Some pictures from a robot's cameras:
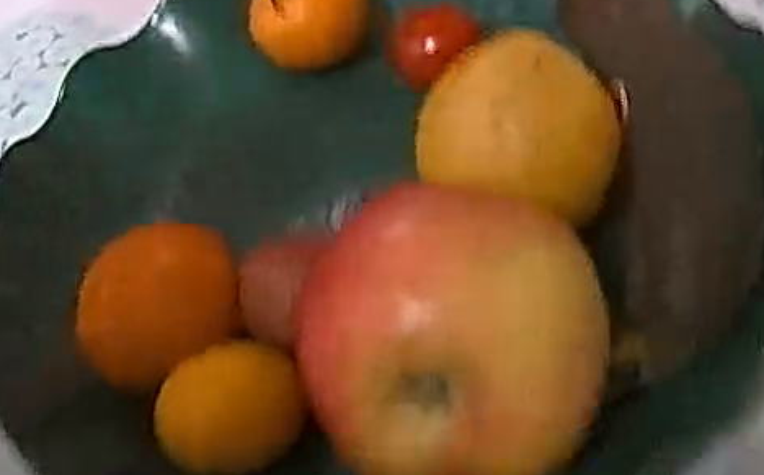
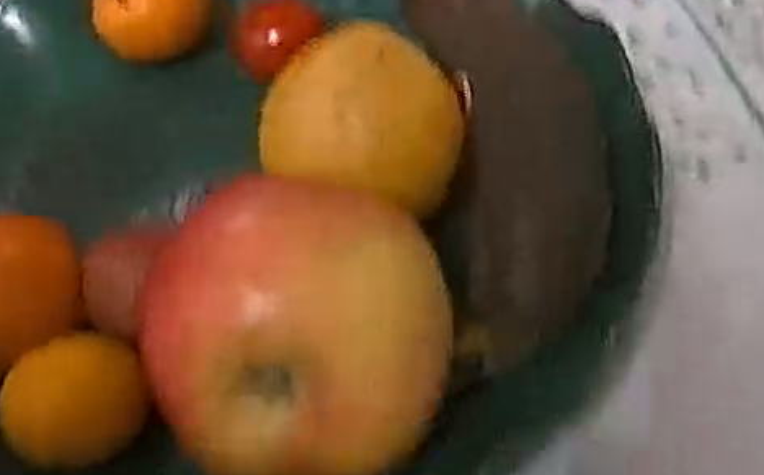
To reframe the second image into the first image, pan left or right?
Left

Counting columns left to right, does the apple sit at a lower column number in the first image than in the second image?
No

